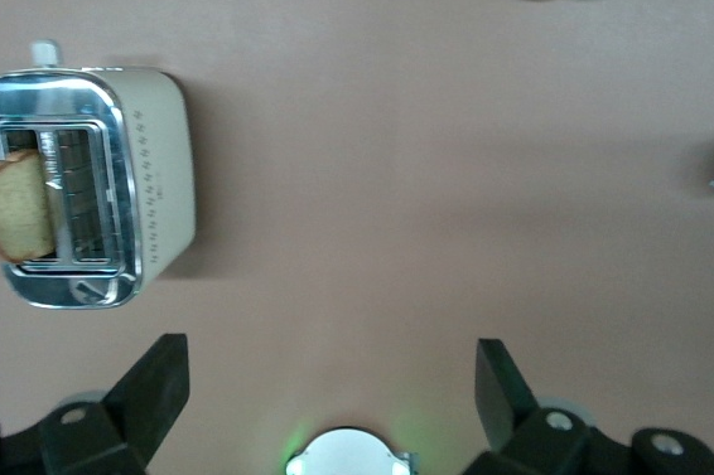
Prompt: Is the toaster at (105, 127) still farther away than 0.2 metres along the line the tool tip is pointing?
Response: Yes

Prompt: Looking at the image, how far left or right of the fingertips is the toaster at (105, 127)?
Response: Left: 0.241 metres

